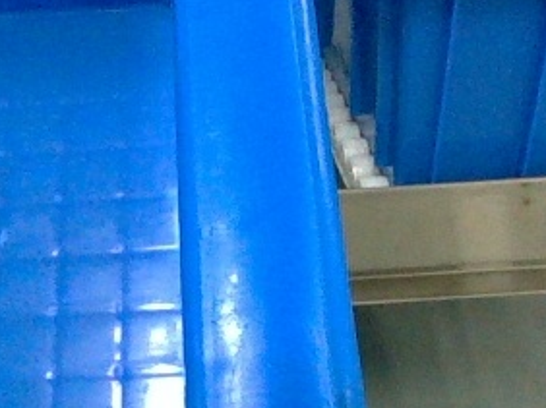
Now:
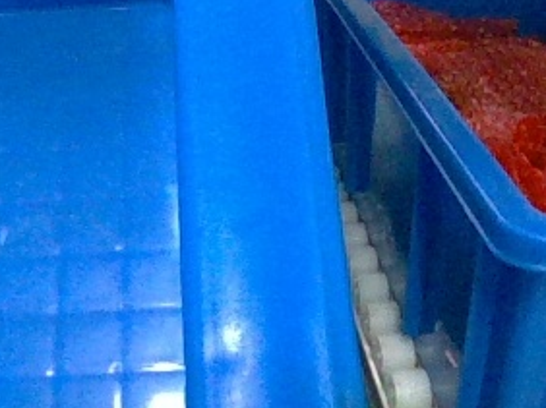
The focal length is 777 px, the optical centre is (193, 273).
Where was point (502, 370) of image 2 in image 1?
[401, 85]
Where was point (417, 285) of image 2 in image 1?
[357, 72]
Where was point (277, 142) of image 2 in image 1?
moved
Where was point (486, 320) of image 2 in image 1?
[390, 53]
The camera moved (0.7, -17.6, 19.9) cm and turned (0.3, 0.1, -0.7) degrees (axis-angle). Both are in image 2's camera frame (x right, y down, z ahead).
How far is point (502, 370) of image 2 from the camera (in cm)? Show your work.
Same point in image 1: (401, 85)
Lens distortion: small
With the camera's turn undone = (401, 85) rotated by (-0.3, -0.1, 0.7) degrees = (402, 92)
Shift in y = 92 − 370 = -278 px
Pixels from centre = 92 − 273 = -181 px
Depth = (focal length × move down − pixels from centre × move ahead) ÷ shift = (777 × (-17.6) − (-181) × 19.9) ÷ (-278) = (-13675.2 − (-3601.9)) ÷ (-278) = -10073.3 ÷ (-278) = 36.2 cm
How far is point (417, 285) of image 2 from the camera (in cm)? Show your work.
Same point in image 1: (357, 72)
Lens distortion: small
With the camera's turn undone = (357, 72) rotated by (-0.3, -0.1, 0.7) degrees = (358, 78)
Shift in y = 78 − 285 = -207 px
Pixels from centre = 78 − 273 = -195 px
Depth = (focal length × move down − pixels from centre × move ahead) ÷ shift = (777 × (-17.6) − (-195) × 19.9) ÷ (-207) = (-13675.2 − (-3880.5)) ÷ (-207) = -9794.7 ÷ (-207) = 47.3 cm
